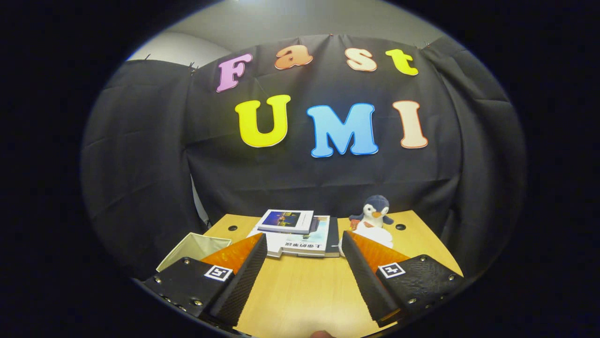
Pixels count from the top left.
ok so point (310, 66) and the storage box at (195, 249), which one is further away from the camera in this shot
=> point (310, 66)
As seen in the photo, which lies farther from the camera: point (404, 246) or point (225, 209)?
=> point (225, 209)
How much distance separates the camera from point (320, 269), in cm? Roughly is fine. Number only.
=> 45
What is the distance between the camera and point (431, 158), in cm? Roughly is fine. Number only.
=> 67
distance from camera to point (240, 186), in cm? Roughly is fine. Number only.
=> 94
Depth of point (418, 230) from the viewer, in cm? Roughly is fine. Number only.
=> 53
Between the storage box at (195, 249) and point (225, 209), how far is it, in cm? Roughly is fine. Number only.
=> 60
